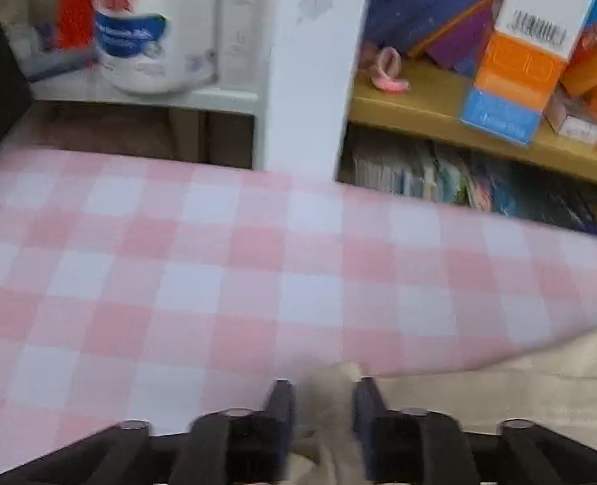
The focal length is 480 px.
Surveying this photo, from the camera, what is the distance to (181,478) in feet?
0.240

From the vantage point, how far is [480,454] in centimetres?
8.6

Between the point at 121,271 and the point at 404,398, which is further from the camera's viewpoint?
the point at 121,271

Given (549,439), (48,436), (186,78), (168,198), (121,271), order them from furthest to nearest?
(186,78) > (168,198) > (121,271) > (48,436) > (549,439)

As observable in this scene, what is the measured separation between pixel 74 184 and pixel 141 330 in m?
0.101

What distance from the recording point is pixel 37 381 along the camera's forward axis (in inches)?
6.24

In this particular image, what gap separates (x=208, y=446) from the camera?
84mm

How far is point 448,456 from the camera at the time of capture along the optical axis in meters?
0.079

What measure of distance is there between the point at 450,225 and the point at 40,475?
0.717ft

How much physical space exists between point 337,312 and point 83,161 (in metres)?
0.162

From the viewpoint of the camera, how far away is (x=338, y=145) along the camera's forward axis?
24.2 centimetres

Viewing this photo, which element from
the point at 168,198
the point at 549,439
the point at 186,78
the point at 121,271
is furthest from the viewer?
the point at 186,78

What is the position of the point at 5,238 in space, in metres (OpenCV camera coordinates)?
(-0.142, -0.004, 0.204)

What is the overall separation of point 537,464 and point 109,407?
140 mm

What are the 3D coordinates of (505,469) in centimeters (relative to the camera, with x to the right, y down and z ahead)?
(4.0, 4.3, 8.0)

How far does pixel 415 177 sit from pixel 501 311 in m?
0.126

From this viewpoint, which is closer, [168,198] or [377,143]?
[168,198]

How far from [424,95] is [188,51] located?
0.469 feet

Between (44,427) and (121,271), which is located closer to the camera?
(44,427)

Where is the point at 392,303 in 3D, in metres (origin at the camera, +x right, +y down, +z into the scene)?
(0.040, 0.026, 0.203)

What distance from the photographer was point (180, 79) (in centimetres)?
28.6

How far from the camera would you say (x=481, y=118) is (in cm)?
23.4

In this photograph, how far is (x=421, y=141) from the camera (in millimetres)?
320
